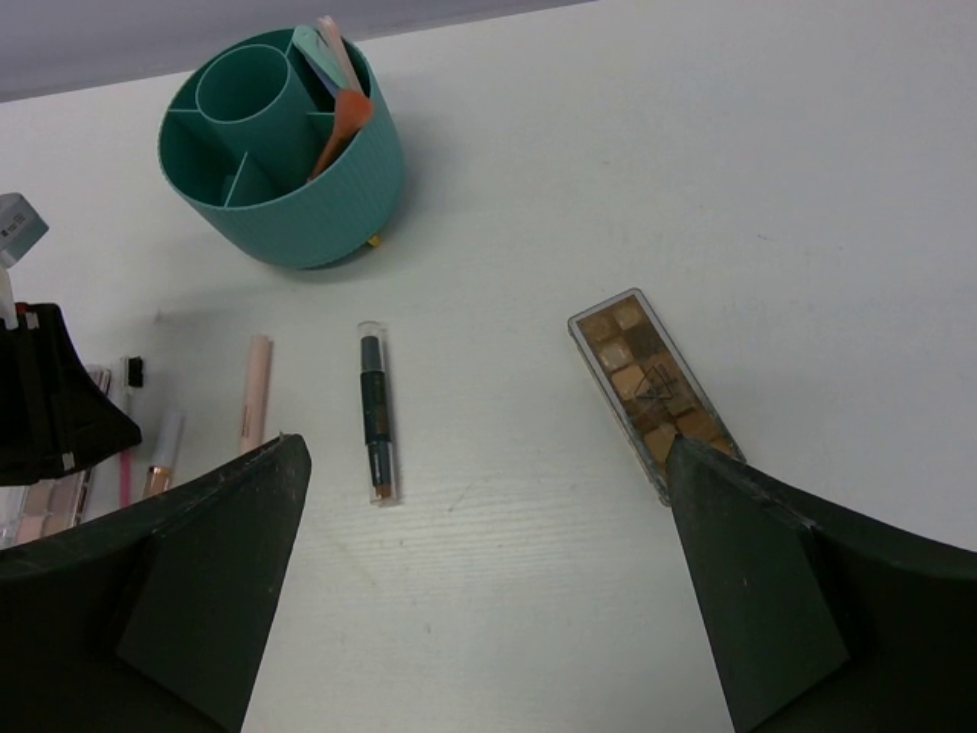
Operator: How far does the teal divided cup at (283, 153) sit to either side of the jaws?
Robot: Looks like 12.8 centimetres left.
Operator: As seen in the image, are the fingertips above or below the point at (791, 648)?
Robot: In the image, the fingertips are above the point at (791, 648).
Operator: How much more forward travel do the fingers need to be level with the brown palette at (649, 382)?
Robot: About 14.9 centimetres.
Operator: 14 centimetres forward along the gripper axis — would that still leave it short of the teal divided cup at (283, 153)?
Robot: Yes
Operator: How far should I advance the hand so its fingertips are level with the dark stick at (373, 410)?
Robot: Roughly 14.8 centimetres ahead of the tips.
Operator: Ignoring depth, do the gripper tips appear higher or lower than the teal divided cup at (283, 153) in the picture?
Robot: In the picture, the gripper tips appear lower than the teal divided cup at (283, 153).
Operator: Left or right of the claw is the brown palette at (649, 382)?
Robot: Right!
